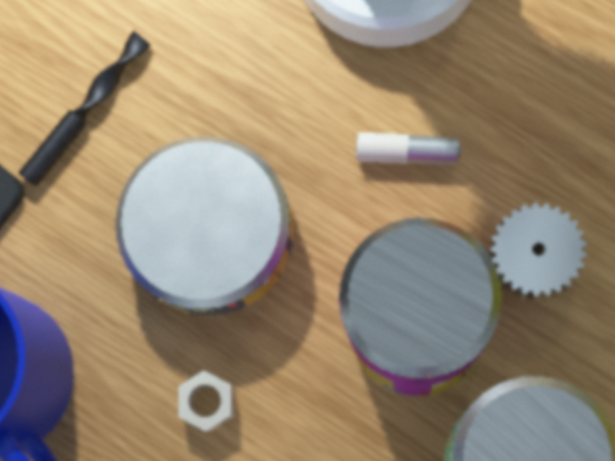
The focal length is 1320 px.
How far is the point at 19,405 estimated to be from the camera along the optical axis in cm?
58.3

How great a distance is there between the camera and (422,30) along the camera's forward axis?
2.172 feet

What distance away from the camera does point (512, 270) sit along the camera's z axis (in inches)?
24.99

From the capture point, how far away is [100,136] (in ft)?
2.244

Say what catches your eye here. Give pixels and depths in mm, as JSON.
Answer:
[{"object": "battery", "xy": [408, 148], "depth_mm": 656}, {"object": "gear", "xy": [551, 248], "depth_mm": 635}]
